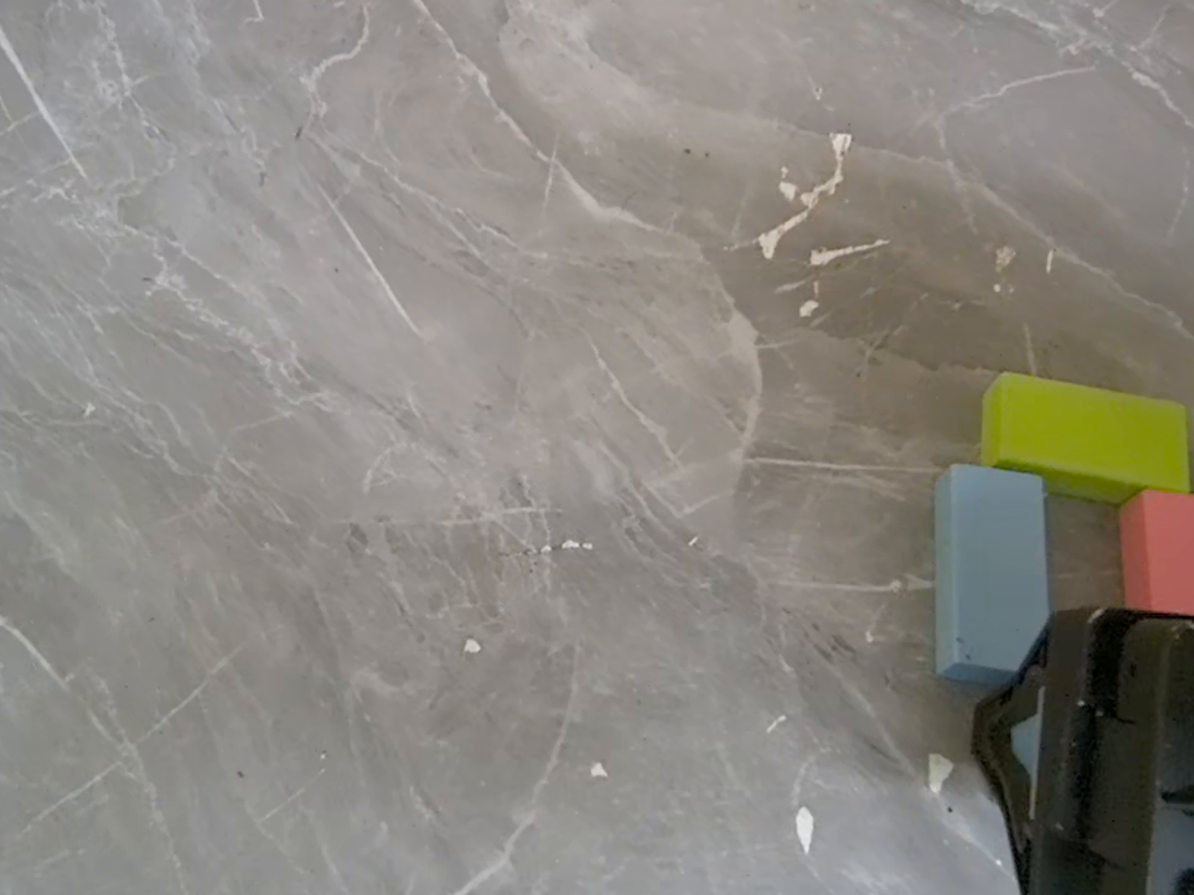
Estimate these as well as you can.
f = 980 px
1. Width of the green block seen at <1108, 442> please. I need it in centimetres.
3.3 centimetres.
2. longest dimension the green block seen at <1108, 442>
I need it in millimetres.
64 millimetres.
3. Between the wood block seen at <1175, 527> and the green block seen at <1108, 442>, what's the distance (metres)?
0.031 metres.
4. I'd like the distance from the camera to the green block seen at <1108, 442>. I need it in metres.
0.307 metres.
